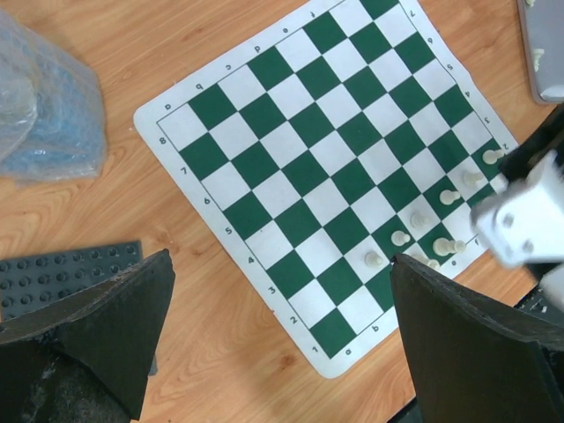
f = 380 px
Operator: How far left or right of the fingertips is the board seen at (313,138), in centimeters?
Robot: The lateral move that lines the hand up with the board seen at (313,138) is 3.0 cm right.
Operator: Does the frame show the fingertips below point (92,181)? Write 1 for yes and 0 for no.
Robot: 1.
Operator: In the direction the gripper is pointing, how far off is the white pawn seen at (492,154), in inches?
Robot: Projected onto the approach axis, the distance from the fingertips to the white pawn seen at (492,154) comes to 9.5 in.
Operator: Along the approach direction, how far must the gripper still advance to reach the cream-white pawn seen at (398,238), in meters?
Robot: Along the gripper's pointing direction, the cream-white pawn seen at (398,238) lies ahead of the fingertips by 0.155 m.
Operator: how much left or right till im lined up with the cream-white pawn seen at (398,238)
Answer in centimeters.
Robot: Compared with the fingertips, the cream-white pawn seen at (398,238) sits off to the side by 12.1 cm right.
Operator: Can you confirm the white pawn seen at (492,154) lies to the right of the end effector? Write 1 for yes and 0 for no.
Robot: 1
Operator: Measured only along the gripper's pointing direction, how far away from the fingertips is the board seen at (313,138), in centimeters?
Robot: The gripper's remaining advance to be level with the board seen at (313,138) is 23.5 cm.
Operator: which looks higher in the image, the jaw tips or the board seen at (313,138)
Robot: The board seen at (313,138) is higher in the image.
